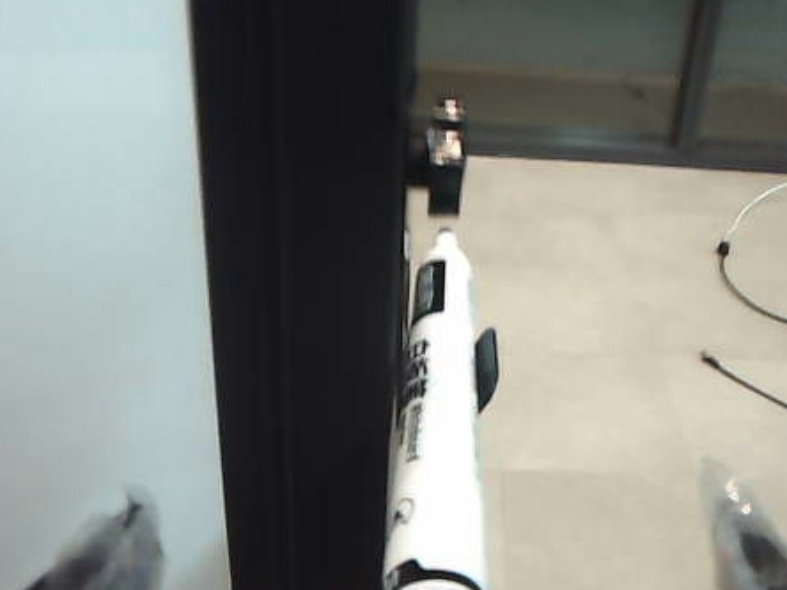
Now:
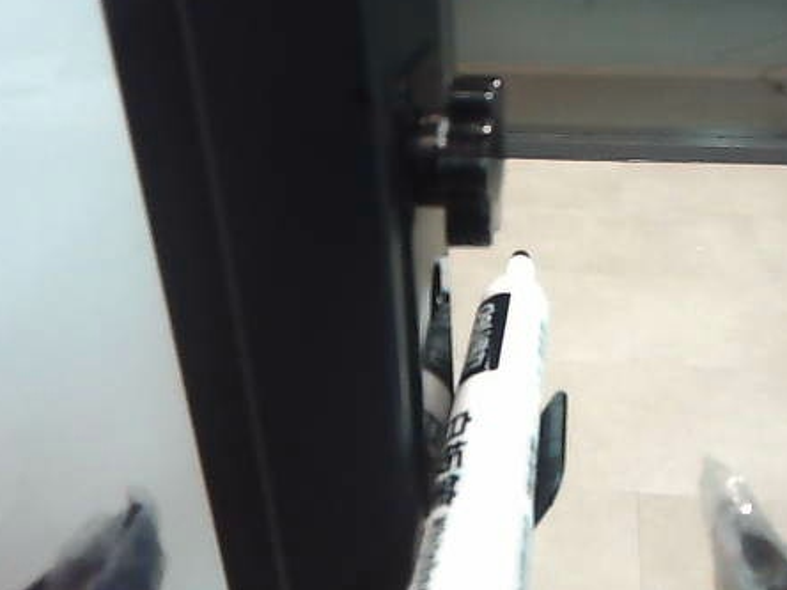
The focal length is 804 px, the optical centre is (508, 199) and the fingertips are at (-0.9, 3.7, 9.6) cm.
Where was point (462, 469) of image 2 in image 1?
[428, 375]
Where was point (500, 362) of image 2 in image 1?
[445, 306]
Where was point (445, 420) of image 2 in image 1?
[407, 347]
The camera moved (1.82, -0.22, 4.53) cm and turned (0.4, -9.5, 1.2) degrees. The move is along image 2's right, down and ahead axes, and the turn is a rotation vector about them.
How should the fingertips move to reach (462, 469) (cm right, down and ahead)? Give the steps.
Same point in image 1: (428, 375)
Lens distortion: small
With the camera's turn undone = (428, 375) rotated by (-0.4, 9.5, -1.2) degrees = (565, 381)
Shift in x = 565 - 462 = 103 px
Pixels from centre = 565 - 508 = 57 px
Depth = (focal length * move right - pixels from centre * move ahead) / shift = (804 * 1.82 - 57 * 4.53) / 103 = (1463.28 - 258.21) / 103 = 1205.07 / 103 = 11.7 cm
Right of the camera = (x - centre x) * depth / focal length = (462 - 508) * 11.7 / 804 = -0.7 cm
Down from the camera = (y - centre y) * depth / focal length = (469 - 199) * 11.7 / 804 = 3.9 cm
From the fingertips = (right, down, depth) - fingertips = (-0.7, 3.9, 11.7) - (-0.9, 3.7, 9.6) = (0.2, 0.2, 2.1) cm
Would the fingertips close on that exact spot? no
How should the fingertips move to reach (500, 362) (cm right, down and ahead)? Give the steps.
Same point in image 1: (445, 306)
Lens distortion: small
With the camera's turn undone = (445, 306) rotated by (-0.4, 9.5, -1.2) degrees = (581, 312)
Shift in x = 581 - 500 = 81 px
Pixels from centre = 581 - 508 = 73 px
Depth = (focal length * move right - pixels from centre * move ahead) / shift = (804 * 1.82 - 73 * 4.53) / 81 = (1463.28 - 330.69) / 81 = 1132.59 / 81 = 14.0 cm
Right of the camera = (x - centre x) * depth / focal length = (500 - 508) * 14.0 / 804 = -0.1 cm
Down from the camera = (y - centre y) * depth / focal length = (362 - 199) * 14.0 / 804 = 2.8 cm
From the fingertips = (right, down, depth) - fingertips = (-0.1, 2.8, 14.0) - (-0.9, 3.7, 9.6) = (0.8, -0.9, 4.4) cm
Would the fingertips close on that exact spot? no
